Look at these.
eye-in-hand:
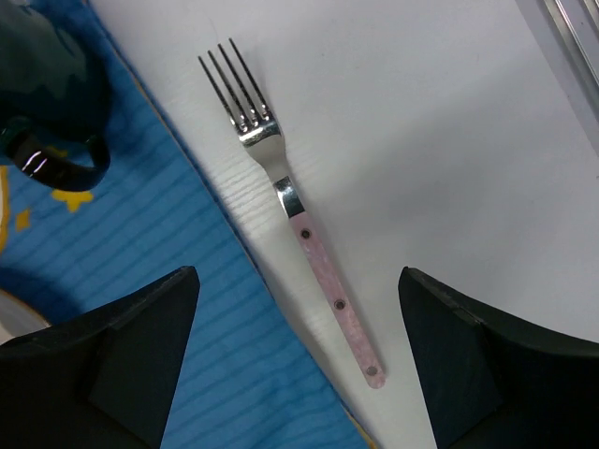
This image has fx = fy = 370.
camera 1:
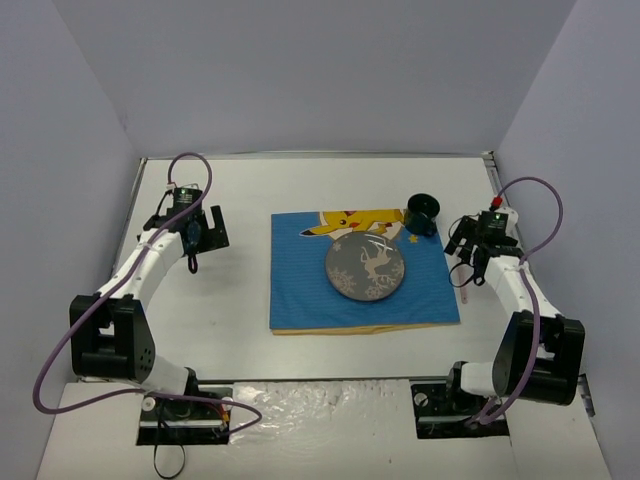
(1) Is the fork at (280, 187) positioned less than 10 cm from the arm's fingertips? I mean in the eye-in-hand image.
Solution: yep
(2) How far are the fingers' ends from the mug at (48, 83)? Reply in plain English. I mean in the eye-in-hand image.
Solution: About 14.2 cm from the mug at (48, 83).
